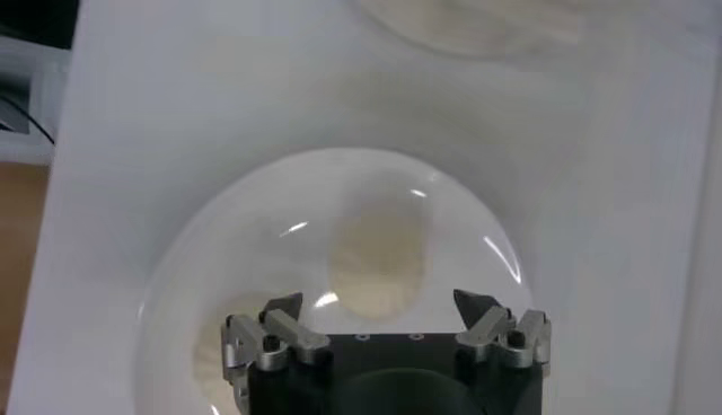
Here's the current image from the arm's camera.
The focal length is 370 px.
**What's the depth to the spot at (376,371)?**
Roughly 13.8 cm.

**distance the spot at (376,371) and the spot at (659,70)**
Roughly 43.4 cm.

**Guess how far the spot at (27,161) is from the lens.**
Roughly 76.6 cm.

